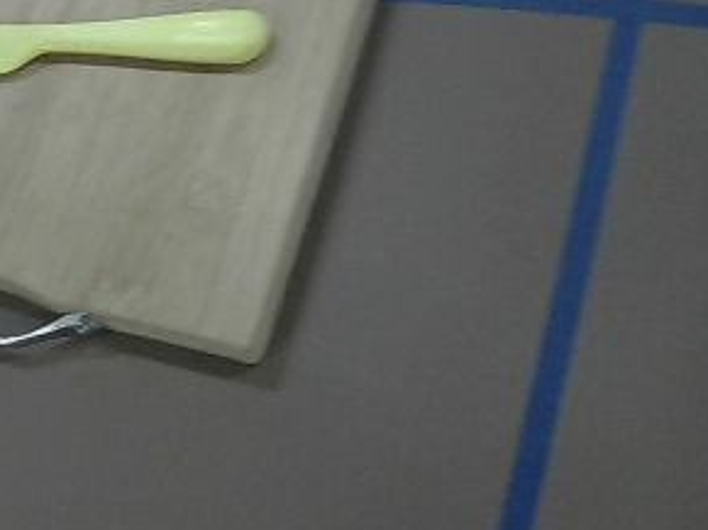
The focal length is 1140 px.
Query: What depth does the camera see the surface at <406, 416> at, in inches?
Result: About 15.1 inches
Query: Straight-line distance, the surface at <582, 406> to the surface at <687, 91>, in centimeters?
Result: About 12.0 centimeters
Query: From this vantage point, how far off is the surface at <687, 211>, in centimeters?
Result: About 39.7 centimeters
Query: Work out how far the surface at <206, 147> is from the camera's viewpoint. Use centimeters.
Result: About 42.1 centimeters
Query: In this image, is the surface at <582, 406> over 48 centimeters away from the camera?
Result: No
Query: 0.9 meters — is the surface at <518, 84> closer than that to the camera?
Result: Yes
